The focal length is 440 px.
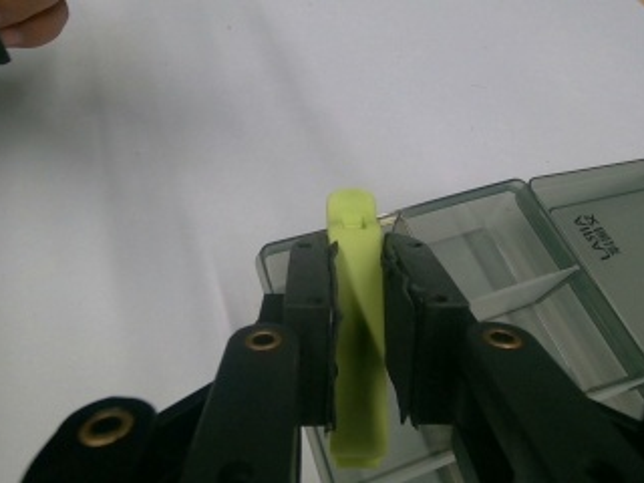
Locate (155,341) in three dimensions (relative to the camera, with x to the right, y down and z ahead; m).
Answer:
(-0.076, 0.046, 0.200)

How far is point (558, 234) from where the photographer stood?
0.196 m

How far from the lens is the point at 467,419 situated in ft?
0.225

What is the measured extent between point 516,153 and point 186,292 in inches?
8.25

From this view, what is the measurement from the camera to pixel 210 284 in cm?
21.5

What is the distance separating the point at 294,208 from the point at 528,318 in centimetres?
13.2

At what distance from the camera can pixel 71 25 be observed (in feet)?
0.986

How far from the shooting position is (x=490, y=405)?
59 mm

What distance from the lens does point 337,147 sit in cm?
26.3

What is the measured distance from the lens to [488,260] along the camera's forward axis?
23.2 cm

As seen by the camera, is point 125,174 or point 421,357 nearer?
point 421,357

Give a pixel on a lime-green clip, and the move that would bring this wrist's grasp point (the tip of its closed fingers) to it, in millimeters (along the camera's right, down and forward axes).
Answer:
(355,325), offset (-1, 10, -26)

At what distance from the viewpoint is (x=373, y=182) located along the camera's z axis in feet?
0.827

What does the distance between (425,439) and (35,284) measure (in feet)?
0.641

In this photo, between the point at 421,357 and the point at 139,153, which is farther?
the point at 139,153

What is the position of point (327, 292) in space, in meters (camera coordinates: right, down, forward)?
(0.001, 0.009, 0.074)

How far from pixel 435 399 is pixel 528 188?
16.0 cm

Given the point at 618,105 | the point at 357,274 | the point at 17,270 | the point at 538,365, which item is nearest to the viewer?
the point at 538,365
